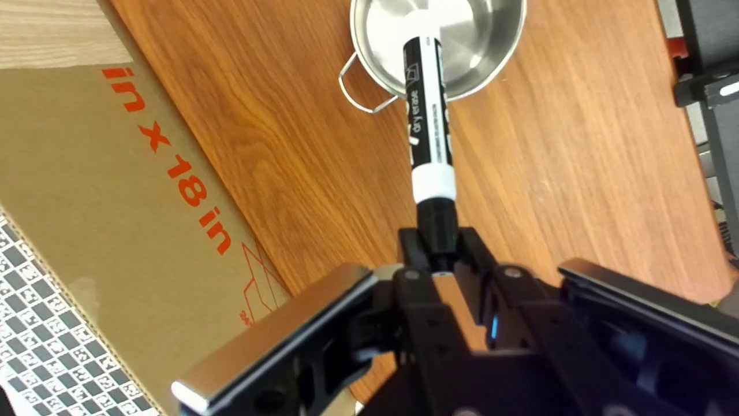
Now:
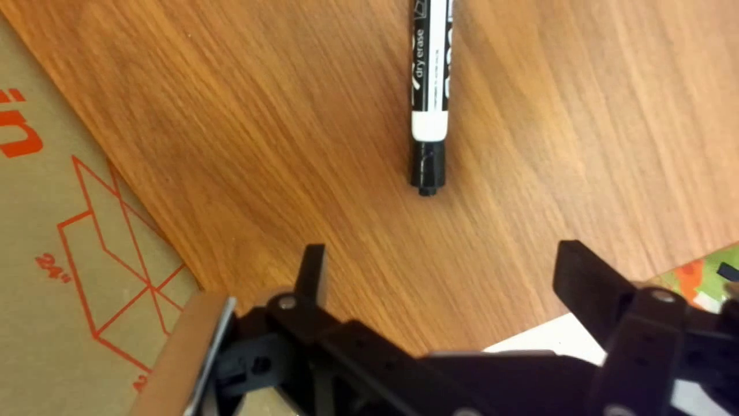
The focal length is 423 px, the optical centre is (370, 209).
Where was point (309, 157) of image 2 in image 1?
[382, 252]
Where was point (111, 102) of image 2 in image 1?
[266, 212]
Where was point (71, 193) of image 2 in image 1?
[245, 269]
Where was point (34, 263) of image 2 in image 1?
[239, 317]
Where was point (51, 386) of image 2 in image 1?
hidden
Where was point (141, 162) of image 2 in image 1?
[279, 246]
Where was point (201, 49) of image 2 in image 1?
[324, 188]
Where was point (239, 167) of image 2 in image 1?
[339, 254]
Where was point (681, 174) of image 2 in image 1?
hidden
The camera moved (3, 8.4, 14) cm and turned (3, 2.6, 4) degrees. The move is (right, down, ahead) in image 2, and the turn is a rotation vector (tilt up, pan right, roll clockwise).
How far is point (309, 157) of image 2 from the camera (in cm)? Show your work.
Same point in image 1: (382, 252)
Lens distortion: small
Without the rotation = (382, 252) rotated by (-3, -2.6, -4) degrees = (367, 274)
Shift in y = 274 - 157 = 117 px
Pixels from centre = 274 - 209 = 65 px
Depth = (focal length · move down - pixels from centre · move ahead) / shift = (423 · 8.4 - 65 · 14) / 117 = (3553.2 - 910) / 117 = 2643.2 / 117 = 22.6 cm
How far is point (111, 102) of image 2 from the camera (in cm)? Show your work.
Same point in image 1: (266, 212)
Lens distortion: small
Without the rotation = (266, 212) rotated by (-3, -2.6, -4) degrees = (246, 242)
Shift in y = 242 - 102 = 140 px
Pixels from centre = 242 - 209 = 33 px
Depth = (focal length · move down - pixels from centre · move ahead) / shift = (423 · 8.4 - 33 · 14) / 140 = (3553.2 - 462) / 140 = 3091.2 / 140 = 22.1 cm
